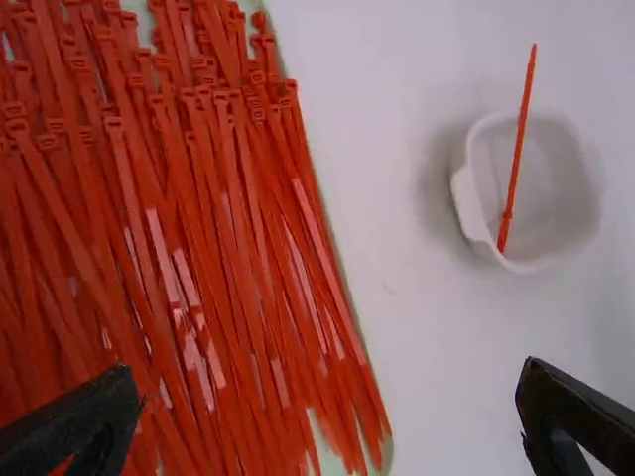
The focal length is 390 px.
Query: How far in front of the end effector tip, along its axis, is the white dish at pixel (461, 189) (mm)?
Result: 222
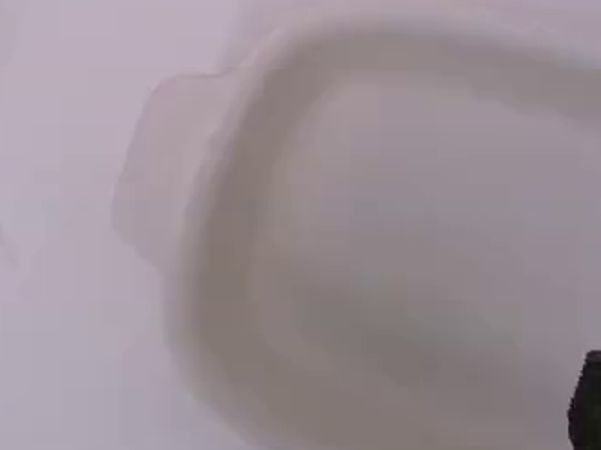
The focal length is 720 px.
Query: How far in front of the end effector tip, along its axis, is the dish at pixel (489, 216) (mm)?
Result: 133
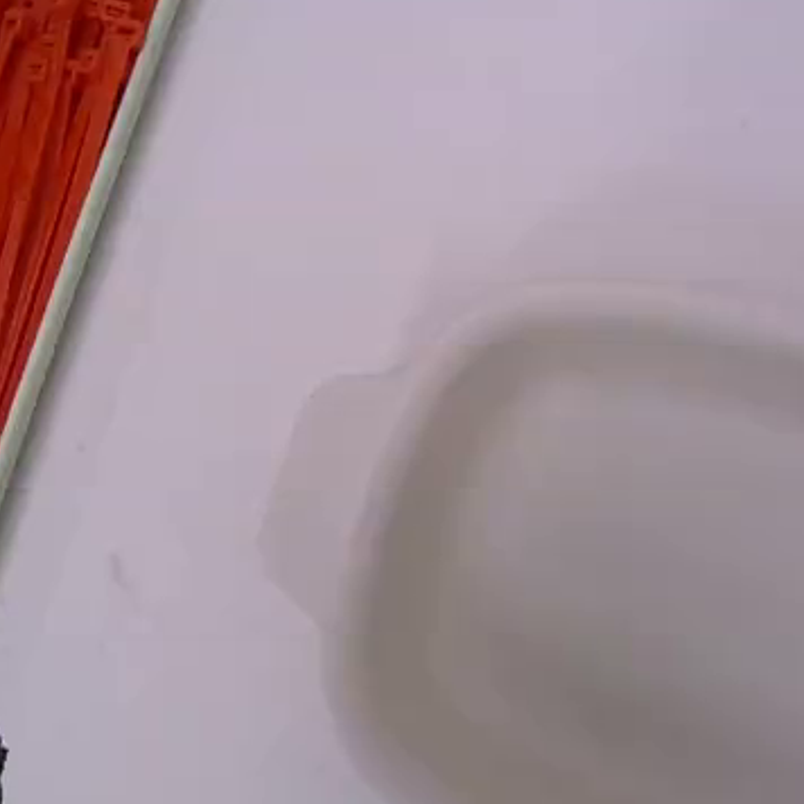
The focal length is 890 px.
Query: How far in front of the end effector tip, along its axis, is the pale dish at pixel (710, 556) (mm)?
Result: 131
